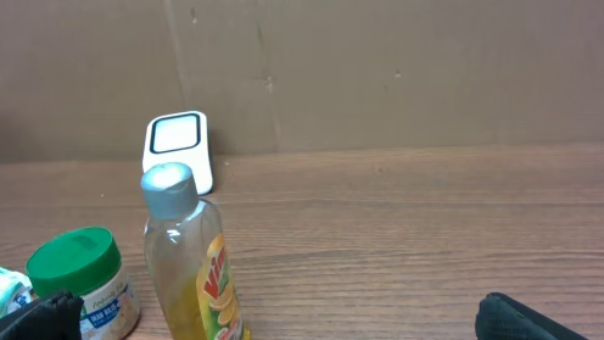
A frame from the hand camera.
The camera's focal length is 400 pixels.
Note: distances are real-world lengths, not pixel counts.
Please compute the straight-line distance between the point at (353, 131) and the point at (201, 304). Around 425 mm.
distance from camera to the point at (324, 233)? 439 mm or so.
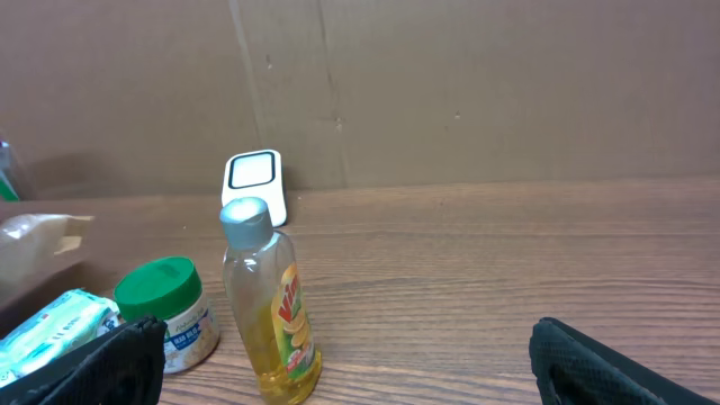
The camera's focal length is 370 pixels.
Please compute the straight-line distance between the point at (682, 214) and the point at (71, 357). Around 599 mm.
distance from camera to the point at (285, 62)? 587 mm or so.
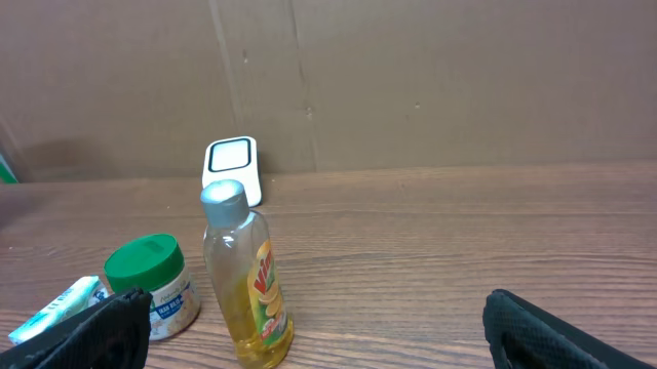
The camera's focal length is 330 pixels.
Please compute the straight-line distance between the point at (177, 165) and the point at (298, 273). Around 474 mm.
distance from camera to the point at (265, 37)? 570 mm or so.
